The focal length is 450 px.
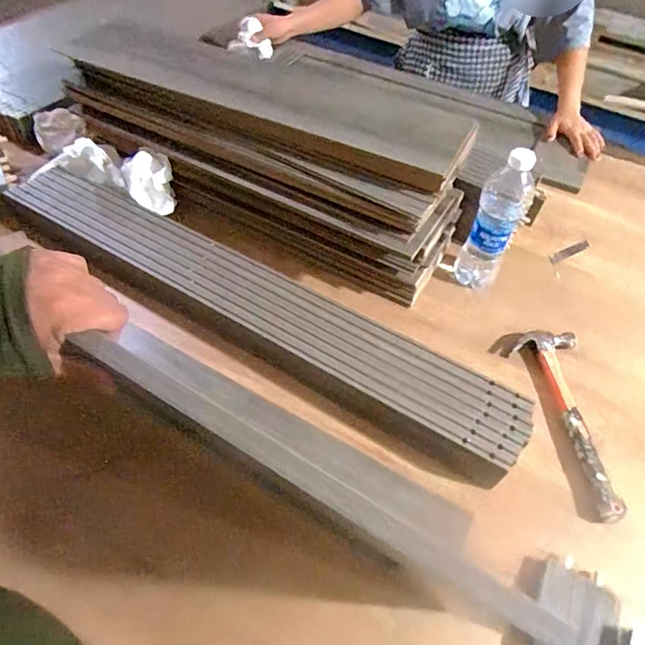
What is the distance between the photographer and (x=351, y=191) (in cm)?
62.5

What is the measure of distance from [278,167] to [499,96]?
86.8 centimetres

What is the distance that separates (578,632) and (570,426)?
0.752 feet

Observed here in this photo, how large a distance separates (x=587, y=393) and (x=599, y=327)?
0.507 ft

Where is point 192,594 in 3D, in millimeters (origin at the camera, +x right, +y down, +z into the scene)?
(-129, 270, 448)

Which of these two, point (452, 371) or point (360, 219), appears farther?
point (360, 219)

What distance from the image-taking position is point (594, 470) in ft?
1.77

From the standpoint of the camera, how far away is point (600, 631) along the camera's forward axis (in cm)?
43.6

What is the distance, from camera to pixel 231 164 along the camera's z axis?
2.234 feet

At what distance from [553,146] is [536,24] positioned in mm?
281

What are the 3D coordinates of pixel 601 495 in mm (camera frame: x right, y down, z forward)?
(321, 199, 520)

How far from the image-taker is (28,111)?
0.87 m

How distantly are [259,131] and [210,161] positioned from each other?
0.10 meters

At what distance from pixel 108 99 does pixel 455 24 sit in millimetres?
831

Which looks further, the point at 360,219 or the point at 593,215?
the point at 593,215

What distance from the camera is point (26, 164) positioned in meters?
0.86

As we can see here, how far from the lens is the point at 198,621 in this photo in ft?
1.41

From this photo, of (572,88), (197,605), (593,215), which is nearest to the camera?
(197,605)

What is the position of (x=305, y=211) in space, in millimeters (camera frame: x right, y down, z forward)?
(-26, -164, 671)

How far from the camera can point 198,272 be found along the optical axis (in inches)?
25.39

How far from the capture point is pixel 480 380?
1.846ft

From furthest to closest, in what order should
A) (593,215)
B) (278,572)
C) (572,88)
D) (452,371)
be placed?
(572,88)
(593,215)
(452,371)
(278,572)
